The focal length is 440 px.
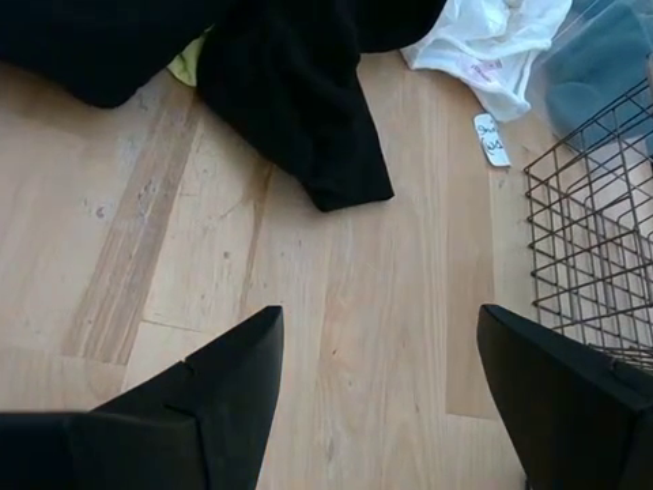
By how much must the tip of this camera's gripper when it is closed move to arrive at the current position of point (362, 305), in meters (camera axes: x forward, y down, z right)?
(0.158, 0.018, 0.009)

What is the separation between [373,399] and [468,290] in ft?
0.38

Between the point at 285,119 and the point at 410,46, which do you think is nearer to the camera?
the point at 285,119

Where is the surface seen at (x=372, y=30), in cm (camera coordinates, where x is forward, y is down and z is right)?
(30.0, -14.7, 3.1)

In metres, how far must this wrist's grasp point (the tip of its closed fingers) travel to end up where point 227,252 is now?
0.14

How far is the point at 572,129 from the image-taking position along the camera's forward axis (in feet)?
1.50

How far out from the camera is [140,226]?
21.6 centimetres

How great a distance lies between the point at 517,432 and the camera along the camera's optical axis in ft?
0.28

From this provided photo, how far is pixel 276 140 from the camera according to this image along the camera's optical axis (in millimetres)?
237

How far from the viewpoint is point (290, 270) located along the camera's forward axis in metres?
0.25

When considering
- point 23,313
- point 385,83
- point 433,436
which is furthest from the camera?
point 385,83

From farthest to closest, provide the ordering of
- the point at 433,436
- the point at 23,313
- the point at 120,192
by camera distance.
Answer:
the point at 433,436
the point at 120,192
the point at 23,313

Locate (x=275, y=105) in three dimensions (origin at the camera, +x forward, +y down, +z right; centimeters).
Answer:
(23.3, -7.4, -2.7)

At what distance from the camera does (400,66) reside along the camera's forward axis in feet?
1.18

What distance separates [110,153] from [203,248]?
6.5 cm

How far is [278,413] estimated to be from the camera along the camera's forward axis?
22.1 centimetres

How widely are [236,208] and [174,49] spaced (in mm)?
85

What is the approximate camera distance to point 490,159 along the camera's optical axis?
0.38m

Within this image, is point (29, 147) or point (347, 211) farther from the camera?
point (347, 211)

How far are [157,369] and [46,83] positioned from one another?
5.85 inches

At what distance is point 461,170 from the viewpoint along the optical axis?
1.166 ft

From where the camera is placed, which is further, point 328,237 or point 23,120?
point 328,237

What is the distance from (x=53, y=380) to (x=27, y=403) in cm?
1.1

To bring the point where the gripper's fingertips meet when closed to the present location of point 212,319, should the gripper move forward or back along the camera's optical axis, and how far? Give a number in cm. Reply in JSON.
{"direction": "forward", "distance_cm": 11.1}

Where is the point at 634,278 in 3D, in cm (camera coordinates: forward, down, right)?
(44.1, 3.4, 31.6)

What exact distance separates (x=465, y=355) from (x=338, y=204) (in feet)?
0.44

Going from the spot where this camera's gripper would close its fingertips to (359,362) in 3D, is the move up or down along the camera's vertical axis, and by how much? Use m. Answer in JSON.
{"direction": "down", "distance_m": 0.049}
